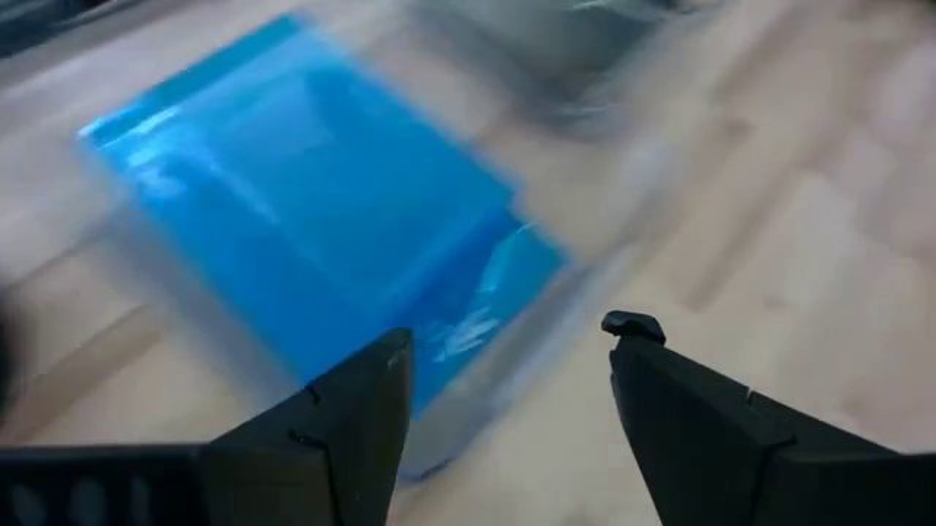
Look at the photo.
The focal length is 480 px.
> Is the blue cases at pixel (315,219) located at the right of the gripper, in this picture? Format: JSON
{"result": false}
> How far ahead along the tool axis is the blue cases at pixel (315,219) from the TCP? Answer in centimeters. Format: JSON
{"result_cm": 12.9}
